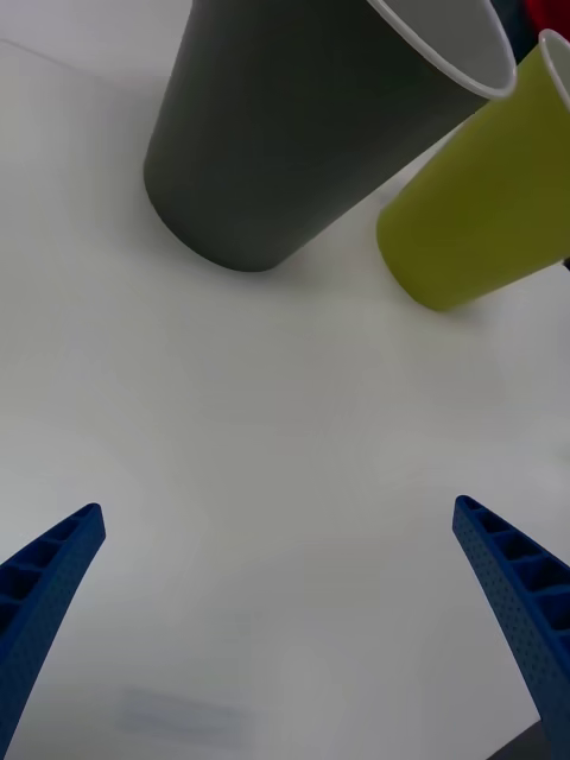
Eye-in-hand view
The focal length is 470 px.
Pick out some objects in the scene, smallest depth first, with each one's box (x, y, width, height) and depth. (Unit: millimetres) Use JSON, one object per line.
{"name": "dark gray cup", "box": [144, 0, 371, 271], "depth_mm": 277}
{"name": "yellow-green cup", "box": [376, 30, 194, 280], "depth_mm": 445}

